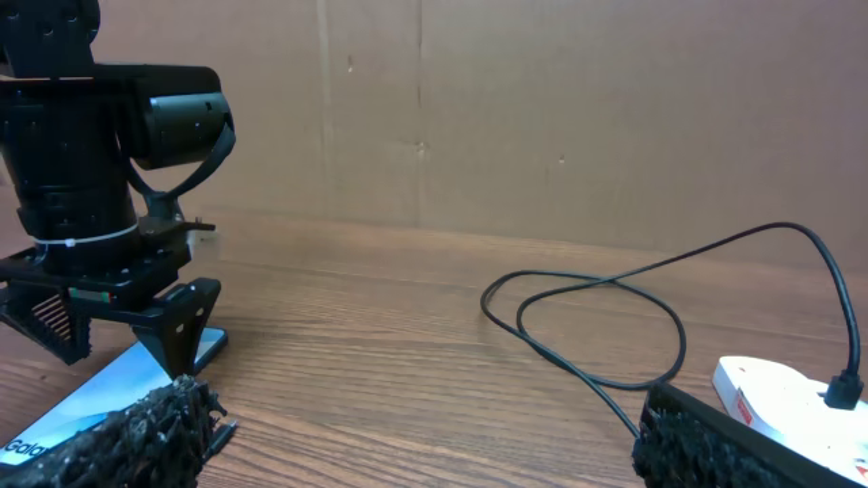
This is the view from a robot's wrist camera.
Q1. Suppose the plug at 845,385 gets packed so it sits right over the phone at 133,374. In the photo, does the plug at 845,385 move right or left?
A1. Left

Q2. Approaching the phone at 133,374 to sweep it apart from the plug at 845,385: come at it from the left or right, in camera terms?
A2. Right

